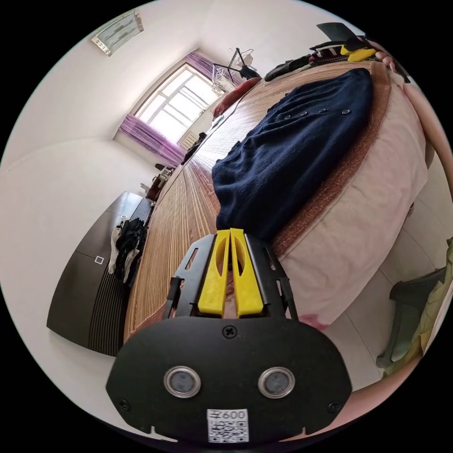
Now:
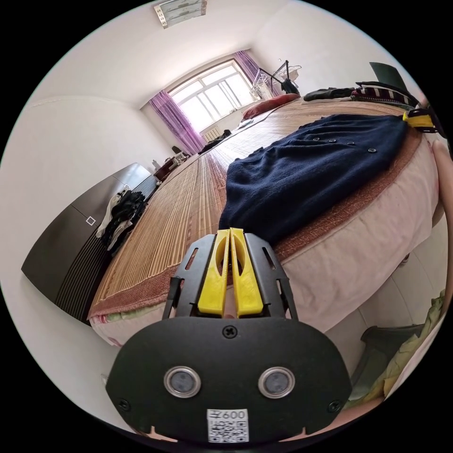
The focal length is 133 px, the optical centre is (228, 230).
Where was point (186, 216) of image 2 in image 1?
[186, 230]
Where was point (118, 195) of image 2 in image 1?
[118, 227]
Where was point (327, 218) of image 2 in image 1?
[319, 196]
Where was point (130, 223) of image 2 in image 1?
[137, 251]
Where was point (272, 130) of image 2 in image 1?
[244, 120]
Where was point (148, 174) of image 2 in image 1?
[140, 199]
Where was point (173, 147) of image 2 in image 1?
[156, 165]
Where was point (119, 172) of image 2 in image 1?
[112, 205]
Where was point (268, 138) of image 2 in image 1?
[242, 129]
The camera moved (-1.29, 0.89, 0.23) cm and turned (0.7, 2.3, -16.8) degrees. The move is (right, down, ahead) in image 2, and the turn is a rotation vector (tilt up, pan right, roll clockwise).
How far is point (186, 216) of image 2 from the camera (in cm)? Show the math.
In image 1: (186, 230)
Lens distortion: small
With the camera's turn undone = (186, 230) rotated by (-0.7, -2.3, 16.8) degrees = (182, 219)
Disparity in x = 182 − 186 = -4 px, too small to triangulate
Depth by eye ≈ 42.3 cm
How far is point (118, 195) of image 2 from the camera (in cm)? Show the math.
In image 1: (118, 227)
Lens distortion: too large to triangulate
Depth by eye ≈ 88.9 cm
